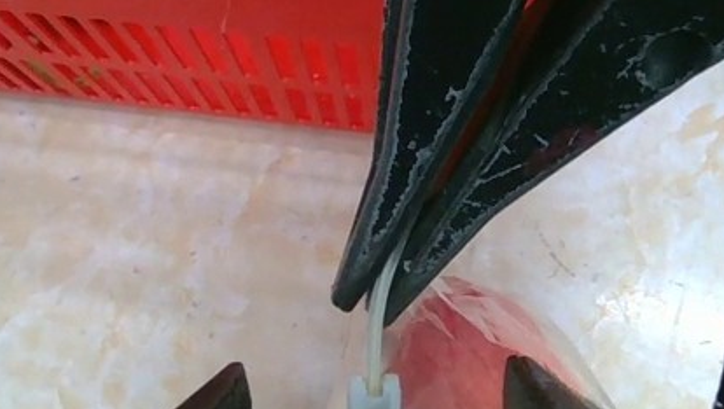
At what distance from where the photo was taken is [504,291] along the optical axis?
1.264ft

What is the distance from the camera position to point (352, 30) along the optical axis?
0.989 ft

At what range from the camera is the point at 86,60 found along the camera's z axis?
0.375m

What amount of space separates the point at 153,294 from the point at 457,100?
1.063ft

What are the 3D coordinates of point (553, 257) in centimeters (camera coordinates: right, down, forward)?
(10.0, 2.8, 39.0)

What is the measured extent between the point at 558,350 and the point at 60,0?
273 millimetres

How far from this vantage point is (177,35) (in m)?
0.339

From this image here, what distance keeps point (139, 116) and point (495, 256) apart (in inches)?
8.56

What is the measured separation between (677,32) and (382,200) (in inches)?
2.06

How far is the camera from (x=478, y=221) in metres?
0.125

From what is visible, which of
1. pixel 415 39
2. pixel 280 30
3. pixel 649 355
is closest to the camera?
pixel 415 39

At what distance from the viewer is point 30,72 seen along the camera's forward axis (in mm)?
405

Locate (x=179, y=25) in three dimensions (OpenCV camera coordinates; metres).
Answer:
(-0.076, -0.074, 0.323)

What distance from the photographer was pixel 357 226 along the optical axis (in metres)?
0.133

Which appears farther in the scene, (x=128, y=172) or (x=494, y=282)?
(x=128, y=172)

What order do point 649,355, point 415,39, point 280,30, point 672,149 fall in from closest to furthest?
1. point 415,39
2. point 280,30
3. point 649,355
4. point 672,149

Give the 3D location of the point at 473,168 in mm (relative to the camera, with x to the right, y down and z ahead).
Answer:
(17, -5, 118)

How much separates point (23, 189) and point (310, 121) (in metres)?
0.169

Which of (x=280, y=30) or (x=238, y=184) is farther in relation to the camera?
(x=238, y=184)

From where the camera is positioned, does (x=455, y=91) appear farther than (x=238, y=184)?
No

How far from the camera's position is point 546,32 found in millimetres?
100

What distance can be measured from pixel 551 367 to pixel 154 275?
0.212 meters

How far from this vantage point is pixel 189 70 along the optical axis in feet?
1.210
